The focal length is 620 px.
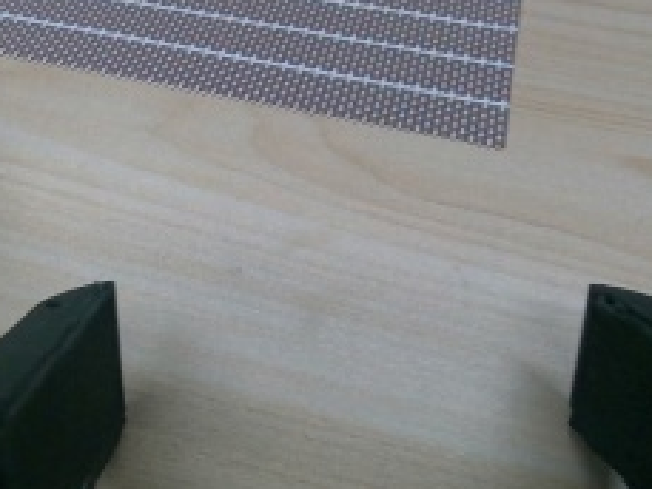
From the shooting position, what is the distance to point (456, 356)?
0.354 feet

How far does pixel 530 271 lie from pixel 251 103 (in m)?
0.069

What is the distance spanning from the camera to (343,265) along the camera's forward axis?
0.117 m

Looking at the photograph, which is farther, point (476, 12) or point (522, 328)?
point (476, 12)

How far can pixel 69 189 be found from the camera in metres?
0.125

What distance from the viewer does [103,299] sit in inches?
3.20

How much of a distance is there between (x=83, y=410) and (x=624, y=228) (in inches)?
4.08

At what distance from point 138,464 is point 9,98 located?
90mm

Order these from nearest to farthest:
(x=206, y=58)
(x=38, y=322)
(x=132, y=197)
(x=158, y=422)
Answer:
(x=38, y=322)
(x=158, y=422)
(x=132, y=197)
(x=206, y=58)

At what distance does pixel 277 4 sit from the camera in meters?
0.156

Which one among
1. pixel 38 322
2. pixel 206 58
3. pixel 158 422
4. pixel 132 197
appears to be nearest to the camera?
pixel 38 322

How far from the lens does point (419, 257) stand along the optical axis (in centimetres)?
11.9

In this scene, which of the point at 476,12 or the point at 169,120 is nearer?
the point at 169,120

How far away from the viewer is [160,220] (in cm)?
12.1

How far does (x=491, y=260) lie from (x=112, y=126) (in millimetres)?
84

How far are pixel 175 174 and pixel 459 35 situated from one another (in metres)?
0.076

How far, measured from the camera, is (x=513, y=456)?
99 mm

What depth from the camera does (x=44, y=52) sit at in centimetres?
14.5

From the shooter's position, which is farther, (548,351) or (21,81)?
(21,81)

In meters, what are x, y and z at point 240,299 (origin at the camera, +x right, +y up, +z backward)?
(-0.016, -0.010, -0.112)

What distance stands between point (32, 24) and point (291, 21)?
64mm

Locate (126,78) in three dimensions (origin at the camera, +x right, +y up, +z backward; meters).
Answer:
(-0.046, 0.038, -0.142)

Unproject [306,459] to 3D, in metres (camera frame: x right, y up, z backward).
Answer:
(-0.003, -0.035, -0.098)
